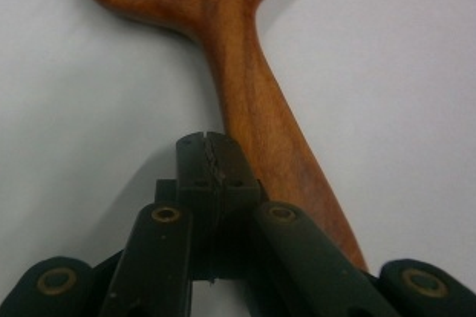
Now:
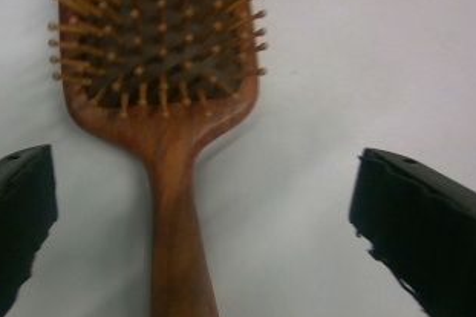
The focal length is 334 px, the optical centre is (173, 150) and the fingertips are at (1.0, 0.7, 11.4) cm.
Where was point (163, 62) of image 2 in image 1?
out of view
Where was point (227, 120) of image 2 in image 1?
out of view
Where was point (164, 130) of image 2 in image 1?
out of view
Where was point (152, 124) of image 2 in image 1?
out of view
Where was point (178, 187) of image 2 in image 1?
[243, 43]
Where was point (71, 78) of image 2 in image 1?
out of view
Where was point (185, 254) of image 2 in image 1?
[273, 122]
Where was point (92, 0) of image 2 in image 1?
out of view
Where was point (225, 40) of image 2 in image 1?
out of view
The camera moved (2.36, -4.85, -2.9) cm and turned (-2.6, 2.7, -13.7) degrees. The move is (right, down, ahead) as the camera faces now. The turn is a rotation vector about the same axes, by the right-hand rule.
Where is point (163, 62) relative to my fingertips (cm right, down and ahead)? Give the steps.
Same point in image 1: out of view, so can't triangulate
Depth by eye ~ 13.0 cm
Right of the camera = (x - centre x) * depth / focal length = (163 - 173) * 13.0 / 334 = -0.4 cm
Down from the camera = (y - centre y) * depth / focal length = (62 - 150) * 13.0 / 334 = -3.4 cm
Offset = (right, down, depth) - fingertips = (-0.4, -3.4, 13.0) - (1.0, 0.7, 11.4) = (-1.4, -4.1, 1.6) cm
Between the fingers? no
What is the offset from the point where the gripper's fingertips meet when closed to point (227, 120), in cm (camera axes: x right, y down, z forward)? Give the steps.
Same point in image 1: out of view, so can't triangulate
Depth by eye ~ 13.8 cm
Right of the camera = (x - centre x) * depth / focal length = (227 - 173) * 13.8 / 334 = 2.2 cm
Down from the camera = (y - centre y) * depth / focal length = (120 - 150) * 13.8 / 334 = -1.2 cm
Offset = (right, down, depth) - fingertips = (2.2, -1.2, 13.8) - (1.0, 0.7, 11.4) = (1.2, -1.9, 2.4) cm
Between the fingers? no
